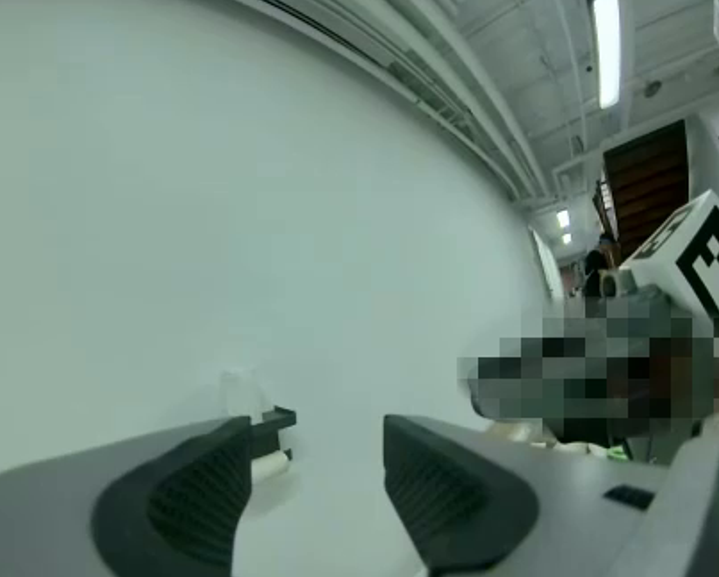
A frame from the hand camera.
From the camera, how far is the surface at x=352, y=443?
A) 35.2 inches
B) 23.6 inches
B
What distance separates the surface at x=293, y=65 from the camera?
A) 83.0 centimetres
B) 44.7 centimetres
A
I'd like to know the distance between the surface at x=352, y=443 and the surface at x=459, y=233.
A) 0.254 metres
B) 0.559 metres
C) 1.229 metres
C
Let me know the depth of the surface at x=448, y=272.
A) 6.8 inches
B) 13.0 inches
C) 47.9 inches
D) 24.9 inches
C
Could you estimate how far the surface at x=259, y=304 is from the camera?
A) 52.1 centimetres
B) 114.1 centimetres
A
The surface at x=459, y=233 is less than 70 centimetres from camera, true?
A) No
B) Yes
A
